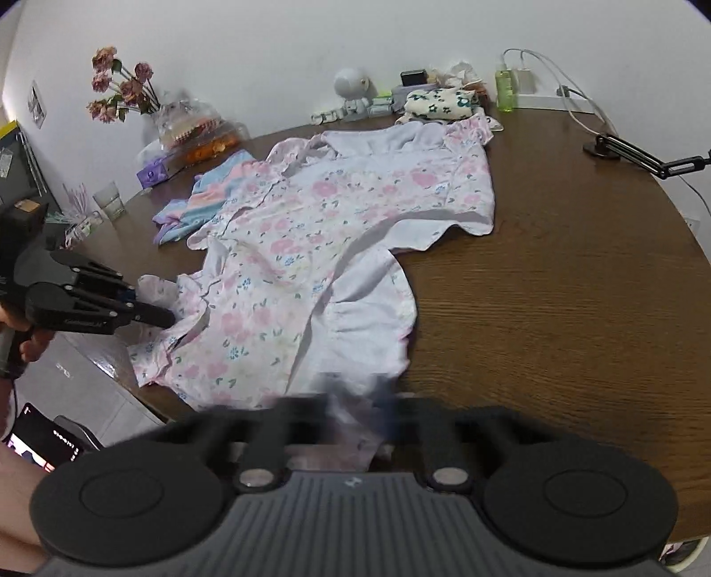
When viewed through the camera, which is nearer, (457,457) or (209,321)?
(457,457)

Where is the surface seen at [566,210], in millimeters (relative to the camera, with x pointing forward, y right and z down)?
(259, 198, -85)

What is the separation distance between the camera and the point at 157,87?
2.925ft

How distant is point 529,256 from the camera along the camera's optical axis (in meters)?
0.229

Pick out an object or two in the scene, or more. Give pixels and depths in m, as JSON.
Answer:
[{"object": "round dark wooden table", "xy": [556, 288], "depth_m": 0.199}]

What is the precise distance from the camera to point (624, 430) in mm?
119

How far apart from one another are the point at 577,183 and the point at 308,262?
299mm

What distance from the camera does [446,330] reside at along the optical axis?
20.2cm

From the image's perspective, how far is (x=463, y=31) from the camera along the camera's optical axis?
510 mm

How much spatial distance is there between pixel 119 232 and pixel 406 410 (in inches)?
32.95

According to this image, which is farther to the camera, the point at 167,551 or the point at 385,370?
the point at 385,370

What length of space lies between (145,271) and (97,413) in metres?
1.391

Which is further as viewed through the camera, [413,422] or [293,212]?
[293,212]

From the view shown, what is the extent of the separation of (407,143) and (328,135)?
15.3 cm

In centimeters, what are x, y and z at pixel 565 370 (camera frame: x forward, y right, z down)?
(15.6, 11.7, 3.9)

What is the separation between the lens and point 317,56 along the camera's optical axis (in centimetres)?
67.8

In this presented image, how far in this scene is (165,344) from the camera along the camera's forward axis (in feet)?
0.848

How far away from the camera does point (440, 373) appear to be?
181 mm
